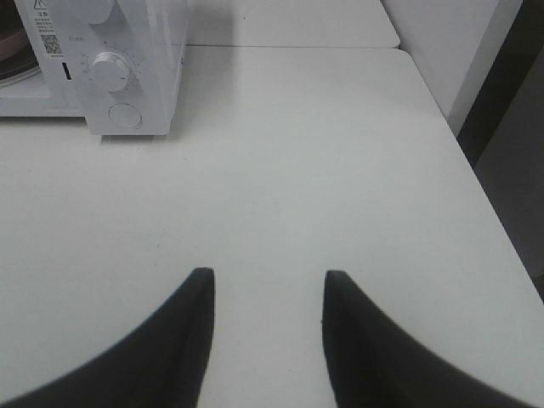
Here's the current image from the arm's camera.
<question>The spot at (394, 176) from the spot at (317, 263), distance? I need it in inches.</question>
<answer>Straight line: 6.2in.</answer>
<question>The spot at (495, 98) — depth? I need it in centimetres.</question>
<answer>Close to 114.1cm.</answer>
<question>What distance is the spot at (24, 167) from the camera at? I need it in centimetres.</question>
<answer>Roughly 49.2cm.</answer>
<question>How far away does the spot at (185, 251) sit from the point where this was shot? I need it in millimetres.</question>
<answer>Around 419mm.</answer>
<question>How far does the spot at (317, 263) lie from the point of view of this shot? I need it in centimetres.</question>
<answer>Depth: 41.3cm.</answer>
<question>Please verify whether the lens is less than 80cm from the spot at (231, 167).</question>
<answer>yes</answer>
